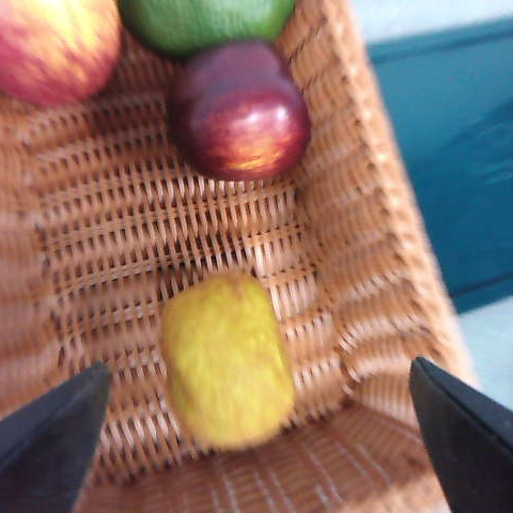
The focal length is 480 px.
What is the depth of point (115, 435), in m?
0.22
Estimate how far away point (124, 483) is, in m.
0.22
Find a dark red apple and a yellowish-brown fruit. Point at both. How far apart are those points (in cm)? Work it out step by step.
Dark red apple: at (241, 110), depth ≈ 20.2 cm
Yellowish-brown fruit: at (227, 362), depth ≈ 18.7 cm
Gap in the image plane ≈ 10.2 cm
Depth gap = 20.2 − 18.7 = 1.5 cm
Straight-line distance = √(gap in the image plane² + depth gap²) = √(10.2² + 1.5²) = 10.3 cm
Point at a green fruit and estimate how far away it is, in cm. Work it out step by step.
Location: (205, 19)
Opposite edges: (129, 28), (282, 28)
Apparent size = 282 − 129 = 153 px
Real size ≈ 7.3 cm
Distance = focal length × real size / apparent size = 480 × 7.3 / 153 = 22.9 cm
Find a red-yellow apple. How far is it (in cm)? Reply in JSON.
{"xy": [30, 44], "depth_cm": 19.4}
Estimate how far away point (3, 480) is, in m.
0.08
